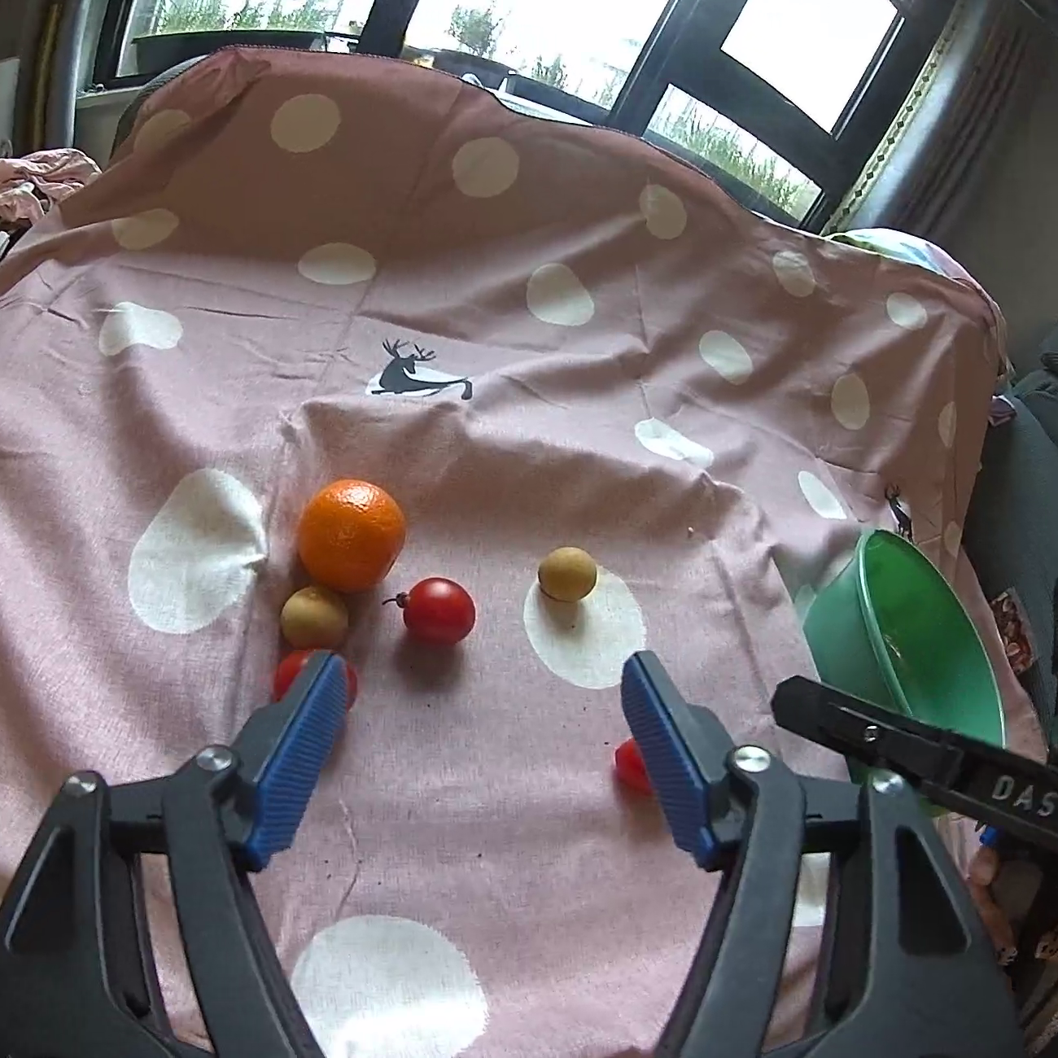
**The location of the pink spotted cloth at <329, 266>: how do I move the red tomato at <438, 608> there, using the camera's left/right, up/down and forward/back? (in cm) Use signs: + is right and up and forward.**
-11.8, 25.6, 17.1

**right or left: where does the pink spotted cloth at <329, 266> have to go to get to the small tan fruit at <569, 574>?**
right

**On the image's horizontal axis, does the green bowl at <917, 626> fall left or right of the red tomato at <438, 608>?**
right

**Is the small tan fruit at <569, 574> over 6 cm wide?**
No

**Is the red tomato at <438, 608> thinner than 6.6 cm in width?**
Yes

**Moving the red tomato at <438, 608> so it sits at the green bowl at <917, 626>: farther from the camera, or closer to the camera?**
farther

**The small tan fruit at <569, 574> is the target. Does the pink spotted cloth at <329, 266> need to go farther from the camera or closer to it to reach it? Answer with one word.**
closer

